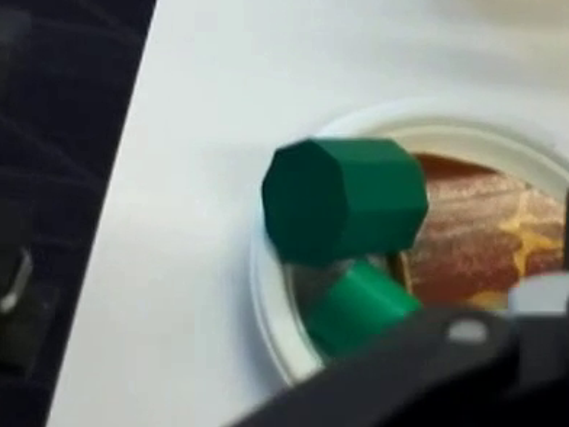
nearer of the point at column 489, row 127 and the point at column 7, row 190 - the point at column 489, row 127
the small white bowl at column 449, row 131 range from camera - 40.4 cm
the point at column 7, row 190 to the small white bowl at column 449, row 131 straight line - 101.9 cm
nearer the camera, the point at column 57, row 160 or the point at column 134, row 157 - the point at column 134, row 157
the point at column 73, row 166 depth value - 137.4 cm
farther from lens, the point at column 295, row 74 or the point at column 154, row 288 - the point at column 295, row 74
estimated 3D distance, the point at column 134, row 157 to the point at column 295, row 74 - 7.4 cm
